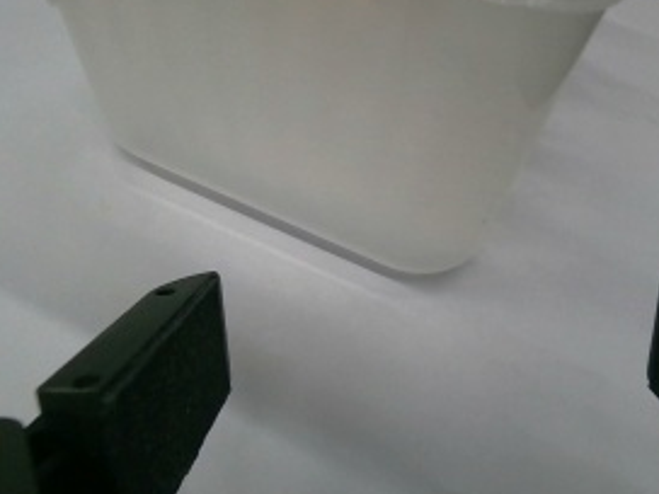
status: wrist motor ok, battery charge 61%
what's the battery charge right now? the battery charge is at 61%.
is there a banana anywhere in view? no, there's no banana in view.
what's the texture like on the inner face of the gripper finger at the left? rough and speckled
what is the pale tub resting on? a white surface
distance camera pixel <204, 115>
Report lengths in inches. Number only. 5.9
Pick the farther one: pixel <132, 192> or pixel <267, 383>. pixel <132, 192>
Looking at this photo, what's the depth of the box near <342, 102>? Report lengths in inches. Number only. 4.9
